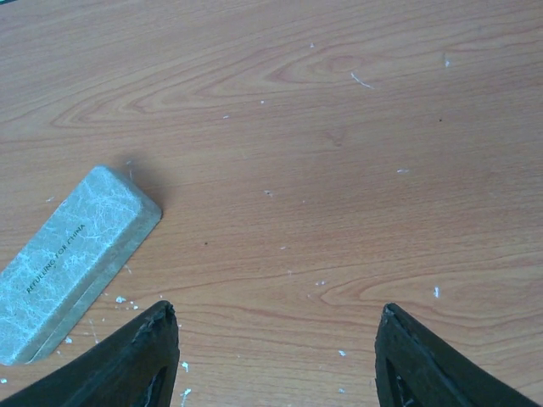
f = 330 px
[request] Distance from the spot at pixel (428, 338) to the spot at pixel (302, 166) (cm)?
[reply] 20.6
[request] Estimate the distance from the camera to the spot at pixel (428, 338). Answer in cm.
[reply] 7.1
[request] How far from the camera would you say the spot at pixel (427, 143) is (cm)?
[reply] 24.9
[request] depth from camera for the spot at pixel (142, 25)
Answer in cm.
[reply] 36.1
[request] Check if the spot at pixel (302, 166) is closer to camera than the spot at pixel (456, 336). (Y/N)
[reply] N
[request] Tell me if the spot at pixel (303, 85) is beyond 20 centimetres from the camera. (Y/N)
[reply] Y
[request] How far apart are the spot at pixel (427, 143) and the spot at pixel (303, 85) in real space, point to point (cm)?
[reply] 11.4
